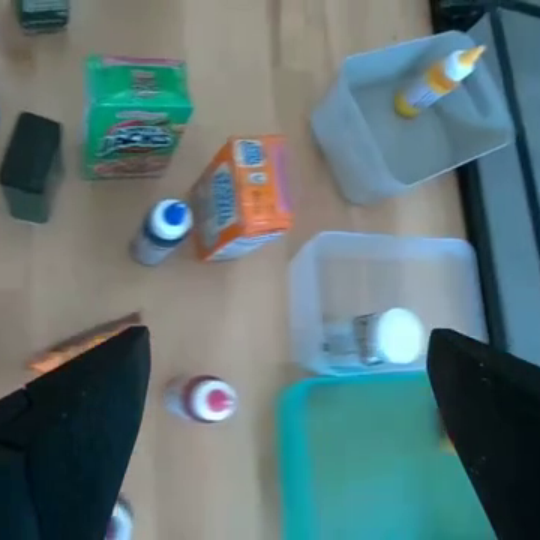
<question>If the image is split into two equal columns numbered 0 and 1 from the left, which holds the white-lidded jar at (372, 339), column 1 or column 0?</question>
<answer>column 1</answer>
<question>To measure how far the white-lidded jar is from the gripper, holding the tape's zero end at the white-lidded jar, which way would the tape run as seen from the camera, right or left?</question>
<answer>left</answer>
